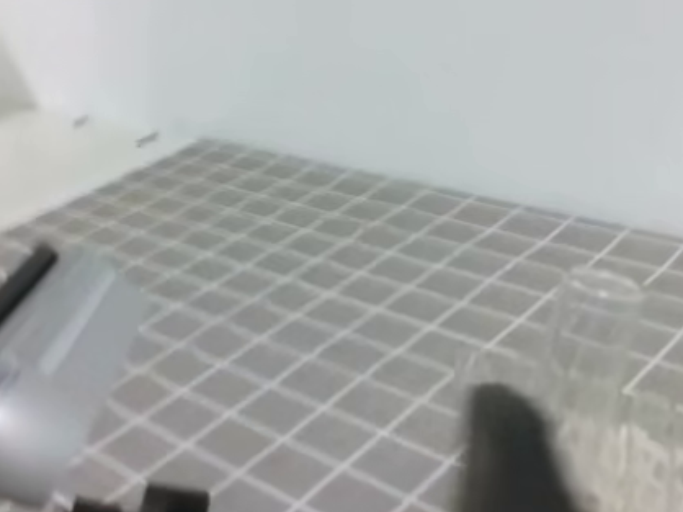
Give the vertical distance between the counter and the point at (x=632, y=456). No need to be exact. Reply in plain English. Its height is 0 cm.
